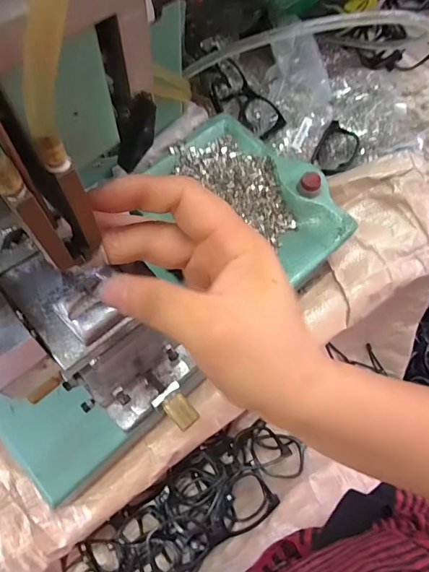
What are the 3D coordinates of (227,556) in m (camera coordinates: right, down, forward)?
(0.014, 0.275, 0.416)

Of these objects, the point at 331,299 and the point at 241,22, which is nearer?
the point at 331,299

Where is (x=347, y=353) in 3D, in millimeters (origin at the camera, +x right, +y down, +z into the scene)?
(210, 107, 647)

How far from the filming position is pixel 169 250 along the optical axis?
204 mm

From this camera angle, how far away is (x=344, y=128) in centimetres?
49.8

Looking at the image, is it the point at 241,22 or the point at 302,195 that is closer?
the point at 302,195

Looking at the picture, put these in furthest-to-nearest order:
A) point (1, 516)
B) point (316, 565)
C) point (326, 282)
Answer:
point (326, 282) → point (1, 516) → point (316, 565)

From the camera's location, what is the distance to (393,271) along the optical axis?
17.48 inches

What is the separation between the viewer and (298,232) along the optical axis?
0.399 metres

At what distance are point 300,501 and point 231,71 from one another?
20.28 inches

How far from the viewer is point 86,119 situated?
14.9 centimetres

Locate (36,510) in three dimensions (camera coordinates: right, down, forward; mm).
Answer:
(-149, 189, 343)

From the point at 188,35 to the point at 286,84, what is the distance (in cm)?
16.9

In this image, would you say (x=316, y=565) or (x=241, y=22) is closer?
(x=316, y=565)

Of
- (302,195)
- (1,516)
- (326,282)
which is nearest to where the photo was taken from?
(1,516)

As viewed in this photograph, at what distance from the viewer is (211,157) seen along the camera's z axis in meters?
0.420

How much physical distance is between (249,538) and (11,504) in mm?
229

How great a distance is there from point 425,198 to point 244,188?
22.2 centimetres

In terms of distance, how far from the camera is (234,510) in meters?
0.439

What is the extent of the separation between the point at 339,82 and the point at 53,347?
511 millimetres

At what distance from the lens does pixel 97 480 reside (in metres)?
0.364

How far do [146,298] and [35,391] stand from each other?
156 millimetres

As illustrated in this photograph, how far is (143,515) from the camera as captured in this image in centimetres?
45.2
